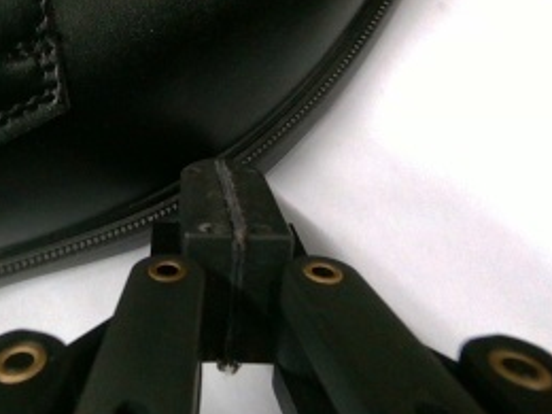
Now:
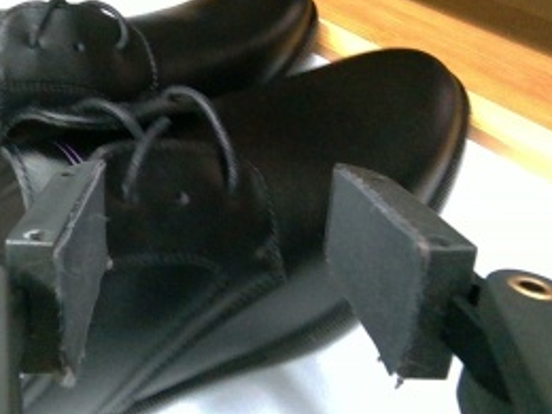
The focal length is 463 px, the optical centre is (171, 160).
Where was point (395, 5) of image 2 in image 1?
out of view
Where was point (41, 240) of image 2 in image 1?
out of view
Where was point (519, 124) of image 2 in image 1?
out of view
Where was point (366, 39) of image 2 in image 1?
out of view
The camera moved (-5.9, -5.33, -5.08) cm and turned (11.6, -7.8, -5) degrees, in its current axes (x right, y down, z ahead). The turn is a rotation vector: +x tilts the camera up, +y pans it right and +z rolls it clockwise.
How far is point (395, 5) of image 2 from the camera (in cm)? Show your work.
Same point in image 1: out of view, so can't triangulate
Estimated depth: about 30.0 cm
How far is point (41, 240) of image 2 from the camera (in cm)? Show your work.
Same point in image 1: out of view, so can't triangulate
Estimated depth: about 6.9 cm
